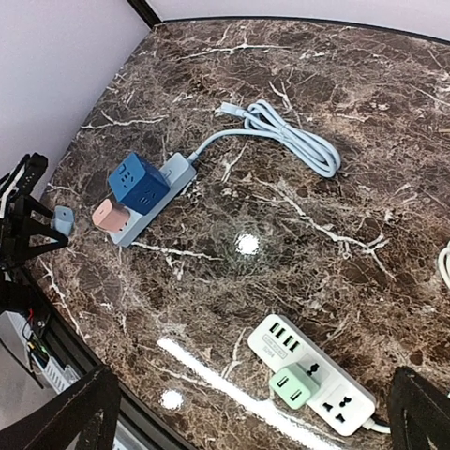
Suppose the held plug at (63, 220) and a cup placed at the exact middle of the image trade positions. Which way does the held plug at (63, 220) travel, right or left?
Right.
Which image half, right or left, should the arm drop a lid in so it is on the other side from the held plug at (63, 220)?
Right.
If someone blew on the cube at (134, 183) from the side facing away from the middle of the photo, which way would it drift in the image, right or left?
Right.
